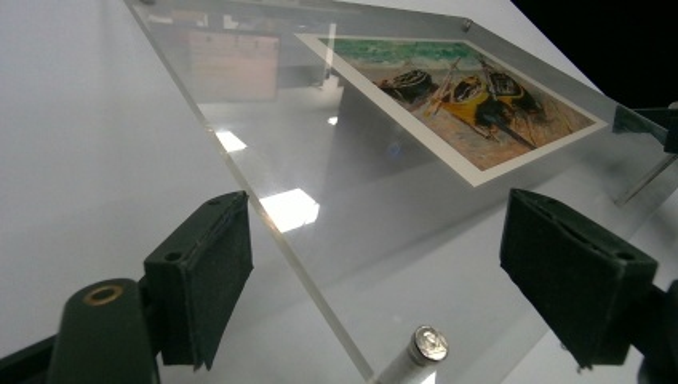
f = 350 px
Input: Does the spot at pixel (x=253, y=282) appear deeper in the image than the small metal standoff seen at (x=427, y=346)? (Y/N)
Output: Y.
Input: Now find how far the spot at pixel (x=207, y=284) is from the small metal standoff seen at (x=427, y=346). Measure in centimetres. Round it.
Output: 4
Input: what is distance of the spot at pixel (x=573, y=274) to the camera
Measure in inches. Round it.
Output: 3
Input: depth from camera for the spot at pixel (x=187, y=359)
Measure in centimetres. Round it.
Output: 6
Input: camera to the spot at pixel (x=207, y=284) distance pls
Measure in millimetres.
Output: 67
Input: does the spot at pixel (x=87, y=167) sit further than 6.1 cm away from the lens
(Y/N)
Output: Y.
